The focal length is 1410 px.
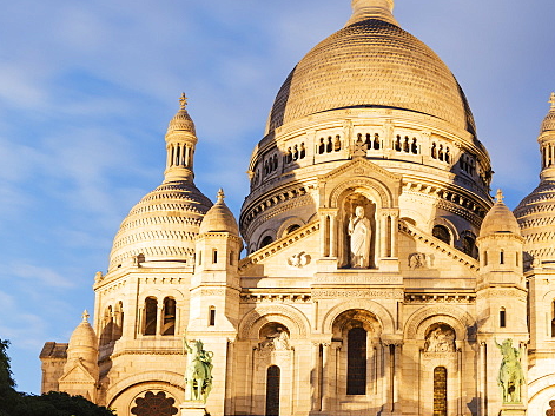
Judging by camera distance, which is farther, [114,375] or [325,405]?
[114,375]

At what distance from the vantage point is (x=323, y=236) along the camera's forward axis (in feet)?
220

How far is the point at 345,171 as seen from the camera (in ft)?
224

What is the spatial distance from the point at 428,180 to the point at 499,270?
51.9ft

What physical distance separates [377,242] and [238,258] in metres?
6.71

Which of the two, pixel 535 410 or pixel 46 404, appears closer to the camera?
pixel 46 404

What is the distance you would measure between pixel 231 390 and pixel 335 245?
28.0 ft

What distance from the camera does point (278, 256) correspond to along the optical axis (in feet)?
223

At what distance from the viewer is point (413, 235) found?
67565mm

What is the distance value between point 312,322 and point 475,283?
777 cm

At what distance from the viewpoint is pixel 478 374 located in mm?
62938

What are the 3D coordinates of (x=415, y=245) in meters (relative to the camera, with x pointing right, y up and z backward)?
(6.60, -1.81, -67.51)

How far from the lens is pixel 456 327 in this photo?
6508 cm

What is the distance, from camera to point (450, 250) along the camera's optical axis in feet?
220

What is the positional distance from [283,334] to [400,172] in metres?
16.4

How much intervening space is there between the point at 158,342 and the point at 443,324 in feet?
62.8

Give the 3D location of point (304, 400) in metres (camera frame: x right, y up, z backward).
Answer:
(1.23, -8.65, -64.00)

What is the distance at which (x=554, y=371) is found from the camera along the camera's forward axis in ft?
247

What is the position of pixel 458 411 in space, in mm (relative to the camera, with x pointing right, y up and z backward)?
(8147, -9155, -63437)

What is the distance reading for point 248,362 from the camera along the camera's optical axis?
215 feet

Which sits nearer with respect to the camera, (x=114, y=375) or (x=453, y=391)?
(x=453, y=391)
